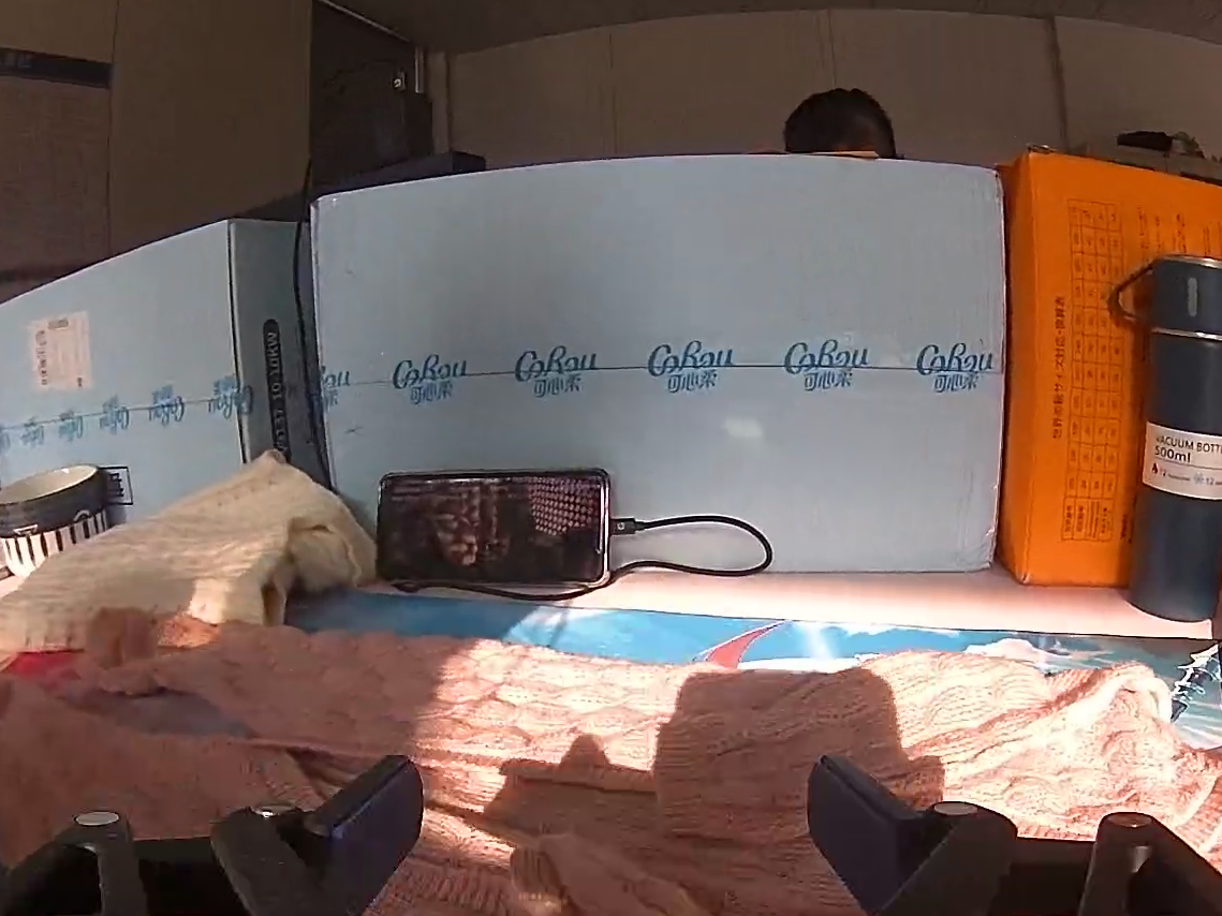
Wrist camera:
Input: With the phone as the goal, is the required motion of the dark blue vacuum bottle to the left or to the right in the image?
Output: Left.
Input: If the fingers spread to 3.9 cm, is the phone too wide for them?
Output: Yes.
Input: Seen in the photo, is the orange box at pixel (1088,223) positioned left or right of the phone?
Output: Right.
